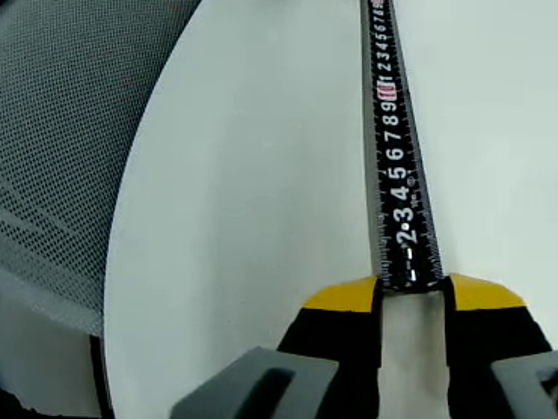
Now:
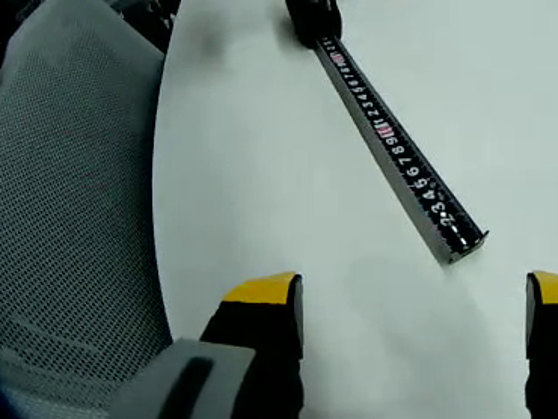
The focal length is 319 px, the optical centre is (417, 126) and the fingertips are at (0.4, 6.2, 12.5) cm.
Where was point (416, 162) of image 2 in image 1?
[406, 143]
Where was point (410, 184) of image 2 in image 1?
[382, 169]
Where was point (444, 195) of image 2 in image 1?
[418, 200]
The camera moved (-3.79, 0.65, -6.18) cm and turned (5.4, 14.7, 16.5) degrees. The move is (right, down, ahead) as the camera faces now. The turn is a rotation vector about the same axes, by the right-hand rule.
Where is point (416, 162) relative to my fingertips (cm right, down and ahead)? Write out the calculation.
Match in image 1: (406, 143)
Lens distortion: small
With the camera's turn undone = (406, 143) rotated by (-5.4, -14.7, -16.5) degrees = (332, 189)
Shift in x = 332 − 416 = -84 px
Pixels from centre = 332 − 417 = -85 px
Depth = (focal length × move right − pixels from centre × move ahead) ÷ shift = (319 × (-3.79) − (-85) × (-6.18)) ÷ (-84) = (-1209.01 − 525.3) ÷ (-84) = -1734.31 ÷ (-84) = 20.6 cm
Right of the camera = (x − centre x) × depth ÷ focal length = (416 − 417) × 20.6 ÷ 319 = -0.1 cm
Down from the camera = (y − centre y) × depth ÷ focal length = (162 − 126) × 20.6 ÷ 319 = 2.3 cm
From the fingertips = (right, down, depth) − fingertips = (-0.1, 2.3, 20.6) − (0.4, 6.2, 12.5) = (-0.5, -3.9, 8.1) cm
Is that point where the fingertips would close? no
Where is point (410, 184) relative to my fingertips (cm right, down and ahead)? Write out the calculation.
Match in image 1: (382, 169)
Lens distortion: small
With the camera's turn undone = (382, 169) rotated by (-5.4, -14.7, -16.5) degrees = (314, 225)
Shift in x = 314 − 410 = -96 px
Pixels from centre = 314 − 417 = -103 px
Depth = (focal length × move right − pixels from centre × move ahead) ÷ shift = (319 × (-3.79) − (-103) × (-6.18)) ÷ (-96) = (-1209.01 − 636.54) ÷ (-96) = -1845.55 ÷ (-96) = 19.2 cm
Right of the camera = (x − centre x) × depth ÷ focal length = (410 − 417) × 19.2 ÷ 319 = -0.4 cm
Down from the camera = (y − centre y) × depth ÷ focal length = (184 − 126) × 19.2 ÷ 319 = 3.5 cm
From the fingertips = (right, down, depth) − fingertips = (-0.4, 3.5, 19.2) − (0.4, 6.2, 12.5) = (-0.8, -2.7, 6.7) cm
Is that point where the fingertips would close? no
